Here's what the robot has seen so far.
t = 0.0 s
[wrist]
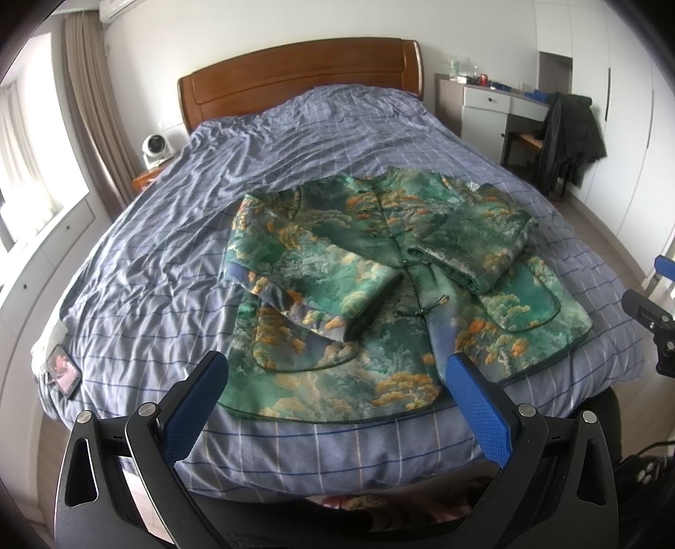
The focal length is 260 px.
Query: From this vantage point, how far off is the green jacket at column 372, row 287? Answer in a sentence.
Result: The z-distance from the camera to the green jacket at column 372, row 287 is 14 in.
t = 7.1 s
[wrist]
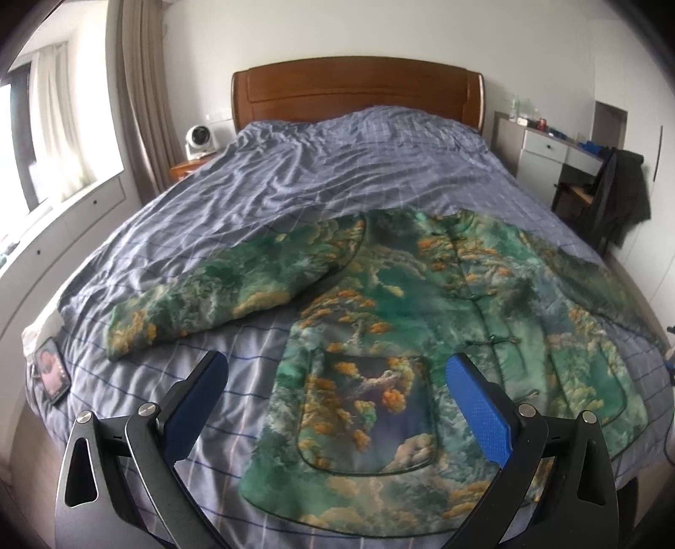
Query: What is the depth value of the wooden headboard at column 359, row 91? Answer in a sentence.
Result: Along the camera's viewing axis, the wooden headboard at column 359, row 91 is 57 in out.
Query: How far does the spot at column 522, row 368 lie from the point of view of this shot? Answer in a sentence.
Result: The distance from the camera to the spot at column 522, row 368 is 10 in.
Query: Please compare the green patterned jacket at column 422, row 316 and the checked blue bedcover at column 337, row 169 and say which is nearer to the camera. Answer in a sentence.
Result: From the camera's viewpoint, the closer of the green patterned jacket at column 422, row 316 and the checked blue bedcover at column 337, row 169 is the green patterned jacket.
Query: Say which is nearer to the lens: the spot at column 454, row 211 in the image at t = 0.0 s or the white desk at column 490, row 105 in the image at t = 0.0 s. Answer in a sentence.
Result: Weighing the spot at column 454, row 211 in the image at t = 0.0 s against the white desk at column 490, row 105 in the image at t = 0.0 s for camera distance, the nearer is the spot at column 454, row 211 in the image at t = 0.0 s.
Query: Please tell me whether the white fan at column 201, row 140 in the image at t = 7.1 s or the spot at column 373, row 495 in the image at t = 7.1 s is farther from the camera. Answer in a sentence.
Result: Out of the white fan at column 201, row 140 in the image at t = 7.1 s and the spot at column 373, row 495 in the image at t = 7.1 s, the one further from the camera is the white fan at column 201, row 140 in the image at t = 7.1 s.
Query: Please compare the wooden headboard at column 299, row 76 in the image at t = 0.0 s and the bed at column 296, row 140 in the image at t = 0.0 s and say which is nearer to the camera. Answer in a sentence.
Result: Out of the wooden headboard at column 299, row 76 in the image at t = 0.0 s and the bed at column 296, row 140 in the image at t = 0.0 s, closest to the camera is the bed.
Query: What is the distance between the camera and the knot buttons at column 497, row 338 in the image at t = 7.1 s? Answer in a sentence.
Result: The knot buttons at column 497, row 338 in the image at t = 7.1 s is at a depth of 12 in.
